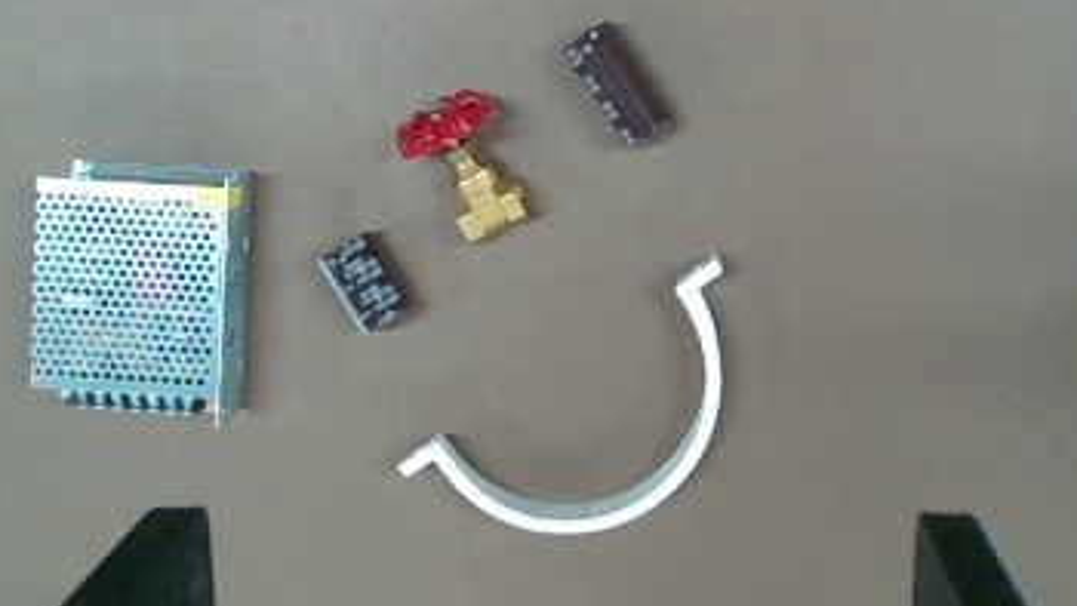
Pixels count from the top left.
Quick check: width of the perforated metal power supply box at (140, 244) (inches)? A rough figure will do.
4 in
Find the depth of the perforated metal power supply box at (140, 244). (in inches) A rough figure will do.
24 in
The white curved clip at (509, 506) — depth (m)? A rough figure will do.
0.62 m
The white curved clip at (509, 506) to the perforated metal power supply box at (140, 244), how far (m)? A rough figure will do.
0.23 m
